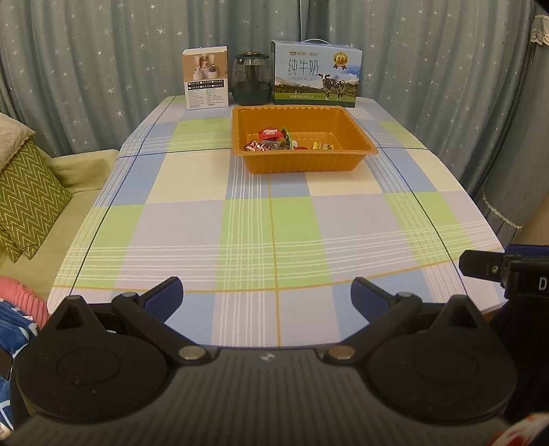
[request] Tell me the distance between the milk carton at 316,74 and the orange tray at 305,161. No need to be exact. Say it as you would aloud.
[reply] forty-two centimetres
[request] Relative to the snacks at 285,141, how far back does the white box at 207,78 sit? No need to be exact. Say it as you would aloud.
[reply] fifteen centimetres
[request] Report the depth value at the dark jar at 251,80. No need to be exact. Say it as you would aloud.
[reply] sixty-nine centimetres
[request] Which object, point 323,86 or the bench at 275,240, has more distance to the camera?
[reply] point 323,86
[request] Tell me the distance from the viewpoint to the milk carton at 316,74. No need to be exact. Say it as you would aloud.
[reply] sixty-nine centimetres
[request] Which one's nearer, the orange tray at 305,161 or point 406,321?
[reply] point 406,321
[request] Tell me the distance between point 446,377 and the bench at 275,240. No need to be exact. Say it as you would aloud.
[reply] thirty-four centimetres
